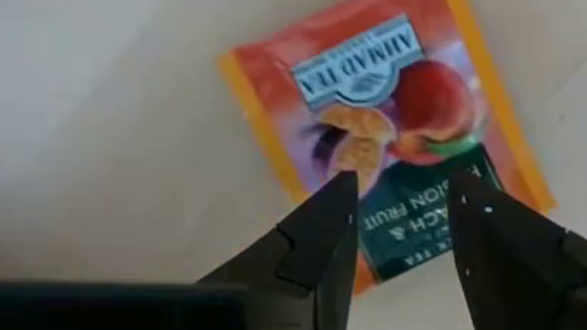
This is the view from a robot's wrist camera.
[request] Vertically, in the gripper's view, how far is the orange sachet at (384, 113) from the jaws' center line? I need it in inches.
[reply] Up by 0.5 inches.
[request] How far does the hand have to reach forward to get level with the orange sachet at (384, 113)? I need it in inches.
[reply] 0.7 inches.
